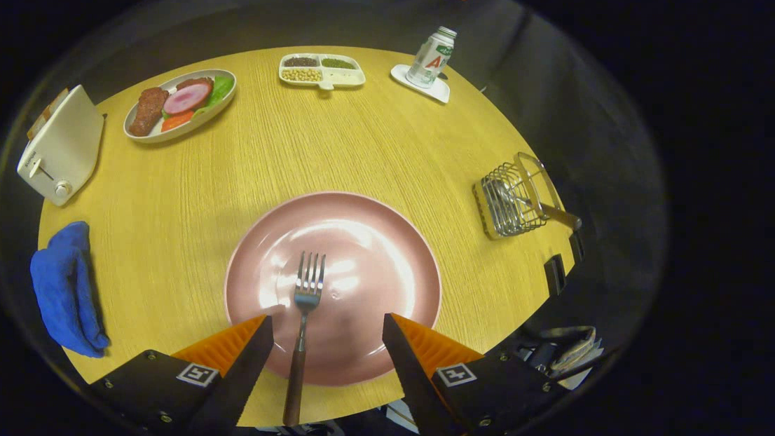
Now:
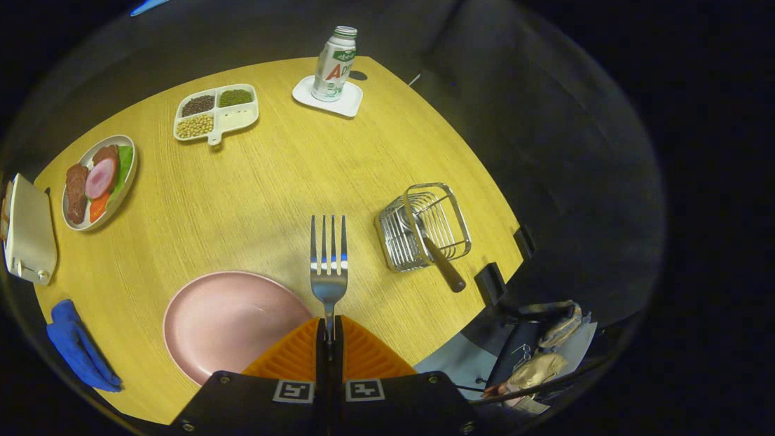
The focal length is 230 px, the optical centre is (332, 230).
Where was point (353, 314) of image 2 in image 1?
[455, 275]
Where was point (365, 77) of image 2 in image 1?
[446, 77]
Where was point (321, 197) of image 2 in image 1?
[427, 156]
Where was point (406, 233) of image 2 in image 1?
[504, 199]
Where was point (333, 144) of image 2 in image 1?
[432, 119]
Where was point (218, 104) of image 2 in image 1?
[322, 64]
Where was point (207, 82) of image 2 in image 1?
[305, 50]
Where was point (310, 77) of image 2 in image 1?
[403, 65]
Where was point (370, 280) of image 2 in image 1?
[471, 241]
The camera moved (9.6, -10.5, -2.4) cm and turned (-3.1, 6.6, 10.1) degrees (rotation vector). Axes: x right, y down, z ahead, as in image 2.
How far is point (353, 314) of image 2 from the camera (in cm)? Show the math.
In image 1: (455, 275)
Lens distortion: too large to triangulate
Estimated depth ~ 28.2 cm
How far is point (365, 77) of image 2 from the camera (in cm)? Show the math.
In image 1: (446, 77)
Lens distortion: too large to triangulate
Estimated depth ~ 48.1 cm
